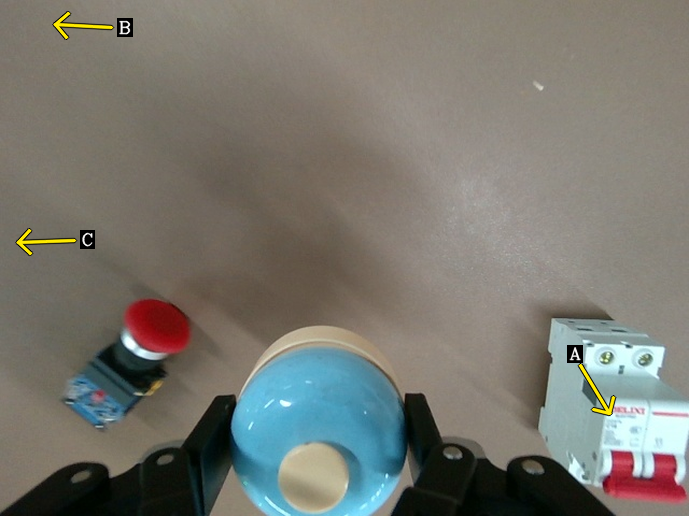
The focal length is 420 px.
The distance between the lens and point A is 17.8 cm.
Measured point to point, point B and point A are 33.9 cm apart.
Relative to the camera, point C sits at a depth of 25.3 cm.
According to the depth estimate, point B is 22.6 cm from the camera.
